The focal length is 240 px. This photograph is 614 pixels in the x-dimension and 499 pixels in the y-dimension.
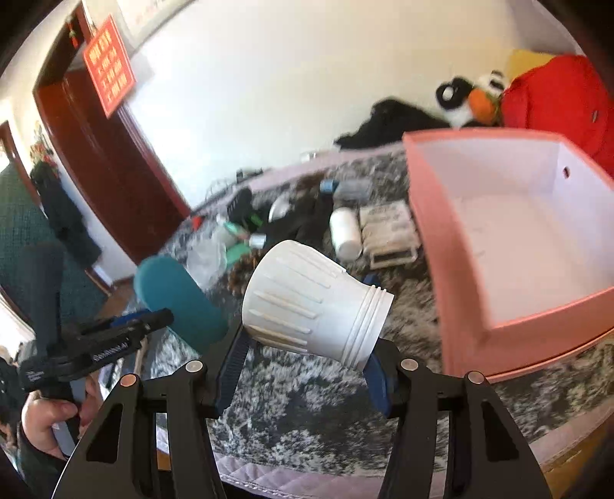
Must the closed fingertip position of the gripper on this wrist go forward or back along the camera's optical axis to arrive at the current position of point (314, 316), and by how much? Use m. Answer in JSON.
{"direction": "back", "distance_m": 0.038}

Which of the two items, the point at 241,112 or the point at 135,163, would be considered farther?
the point at 135,163

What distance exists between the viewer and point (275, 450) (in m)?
0.188

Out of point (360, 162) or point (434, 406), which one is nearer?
point (434, 406)

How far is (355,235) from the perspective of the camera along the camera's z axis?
337 millimetres

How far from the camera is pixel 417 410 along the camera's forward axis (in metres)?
0.052

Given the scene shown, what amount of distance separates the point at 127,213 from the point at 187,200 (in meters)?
0.684

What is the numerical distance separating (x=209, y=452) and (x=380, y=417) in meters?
0.195

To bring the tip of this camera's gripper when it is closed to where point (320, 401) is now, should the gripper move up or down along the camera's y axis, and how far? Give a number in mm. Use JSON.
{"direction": "down", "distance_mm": 109}

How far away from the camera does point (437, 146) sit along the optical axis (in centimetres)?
28.8

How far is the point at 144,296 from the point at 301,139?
2.567 feet

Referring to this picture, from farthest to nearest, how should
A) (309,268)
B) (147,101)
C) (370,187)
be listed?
(147,101), (370,187), (309,268)

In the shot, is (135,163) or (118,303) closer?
(135,163)

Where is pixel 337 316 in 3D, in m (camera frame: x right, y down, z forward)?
(0.014, 0.022, 0.090)

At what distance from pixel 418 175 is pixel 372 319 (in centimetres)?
25.3

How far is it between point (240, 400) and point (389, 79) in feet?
2.967

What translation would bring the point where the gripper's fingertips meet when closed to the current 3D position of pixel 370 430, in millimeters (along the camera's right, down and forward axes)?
(64, 123, 45)

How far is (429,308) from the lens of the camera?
243 millimetres

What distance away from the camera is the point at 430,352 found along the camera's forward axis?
0.207 m

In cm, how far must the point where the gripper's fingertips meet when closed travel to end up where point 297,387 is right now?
14.8

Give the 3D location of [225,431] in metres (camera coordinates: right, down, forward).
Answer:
(-0.090, 0.203, 0.218)

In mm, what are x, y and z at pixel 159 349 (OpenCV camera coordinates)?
(-260, 163, 357)

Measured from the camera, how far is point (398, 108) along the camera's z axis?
0.597m

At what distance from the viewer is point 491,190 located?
30.7cm

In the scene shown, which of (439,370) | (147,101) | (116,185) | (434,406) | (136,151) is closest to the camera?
(434,406)

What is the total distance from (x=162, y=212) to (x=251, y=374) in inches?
54.64

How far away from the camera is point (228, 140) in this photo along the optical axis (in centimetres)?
82.3
